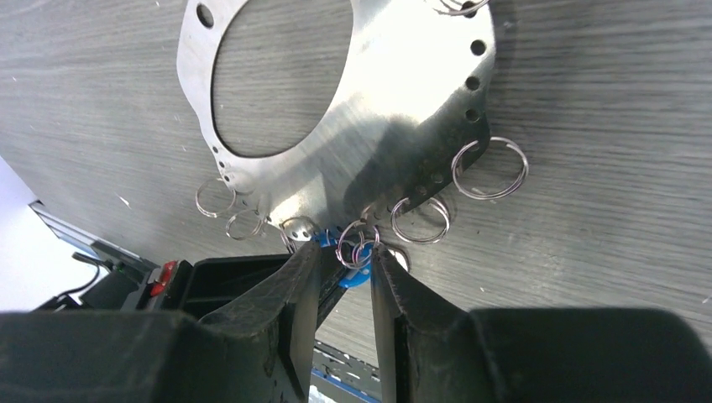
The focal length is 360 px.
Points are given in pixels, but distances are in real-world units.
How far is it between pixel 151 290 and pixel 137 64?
4.68 inches

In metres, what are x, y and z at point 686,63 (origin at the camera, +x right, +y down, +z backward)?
(0.074, -0.032, -0.080)

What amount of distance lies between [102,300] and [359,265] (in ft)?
1.256

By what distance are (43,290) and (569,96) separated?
85.0 cm

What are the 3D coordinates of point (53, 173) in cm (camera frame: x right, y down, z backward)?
(-34.2, -3.8, -41.2)

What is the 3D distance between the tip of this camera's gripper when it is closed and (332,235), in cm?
3.6

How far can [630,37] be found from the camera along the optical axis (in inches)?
3.23

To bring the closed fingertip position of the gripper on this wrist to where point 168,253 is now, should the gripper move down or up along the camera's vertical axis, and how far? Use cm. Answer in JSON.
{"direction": "down", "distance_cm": 3.0}

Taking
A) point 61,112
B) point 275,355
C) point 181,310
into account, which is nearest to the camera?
point 275,355

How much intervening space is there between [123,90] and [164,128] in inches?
1.27

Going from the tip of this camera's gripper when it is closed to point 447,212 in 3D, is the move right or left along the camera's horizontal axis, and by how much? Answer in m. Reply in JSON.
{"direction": "right", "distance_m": 0.041}

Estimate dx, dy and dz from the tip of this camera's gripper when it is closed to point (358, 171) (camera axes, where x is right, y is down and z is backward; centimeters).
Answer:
(0.6, -3.2, 0.0)

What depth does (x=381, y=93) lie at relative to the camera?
0.403ft

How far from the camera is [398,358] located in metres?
0.064

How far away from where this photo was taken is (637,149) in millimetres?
95

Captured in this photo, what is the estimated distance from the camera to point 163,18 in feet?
0.523

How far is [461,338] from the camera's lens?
0.040 m

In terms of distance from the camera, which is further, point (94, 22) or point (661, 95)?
point (94, 22)

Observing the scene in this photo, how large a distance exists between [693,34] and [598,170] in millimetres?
38

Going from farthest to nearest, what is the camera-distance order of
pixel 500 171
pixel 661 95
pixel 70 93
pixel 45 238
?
pixel 45 238 > pixel 70 93 > pixel 500 171 > pixel 661 95

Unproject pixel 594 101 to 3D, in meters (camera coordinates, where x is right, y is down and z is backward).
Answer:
(0.063, -0.027, -0.094)

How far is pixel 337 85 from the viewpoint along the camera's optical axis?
0.133 metres

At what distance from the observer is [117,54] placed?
0.643 feet

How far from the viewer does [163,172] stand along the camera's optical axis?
257 mm

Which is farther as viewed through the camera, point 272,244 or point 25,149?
point 25,149

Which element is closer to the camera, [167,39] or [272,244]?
[167,39]

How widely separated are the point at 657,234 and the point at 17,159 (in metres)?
0.636
